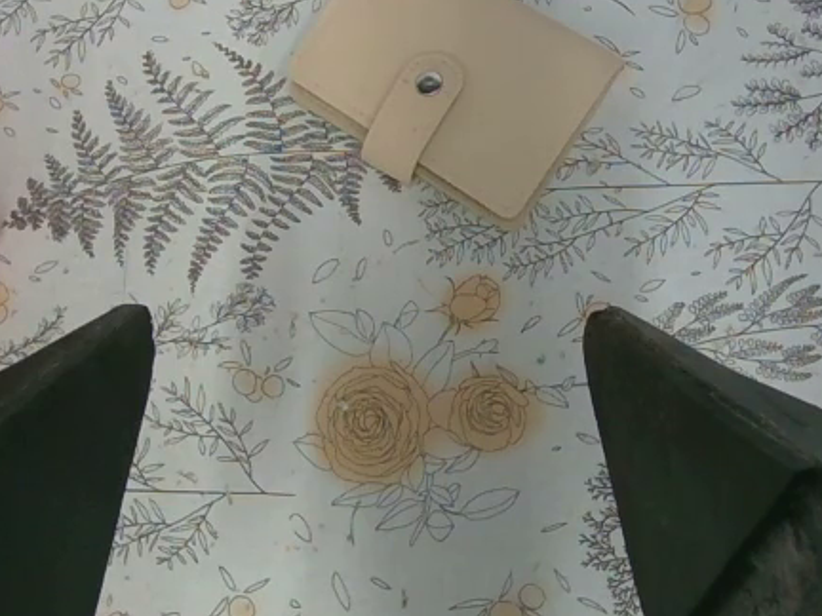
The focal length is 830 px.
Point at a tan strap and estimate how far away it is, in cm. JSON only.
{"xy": [411, 113], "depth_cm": 29.8}
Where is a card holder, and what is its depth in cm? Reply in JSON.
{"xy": [450, 75], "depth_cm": 29.9}
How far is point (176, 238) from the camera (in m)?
0.316
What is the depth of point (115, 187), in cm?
32.4
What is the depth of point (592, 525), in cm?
27.7
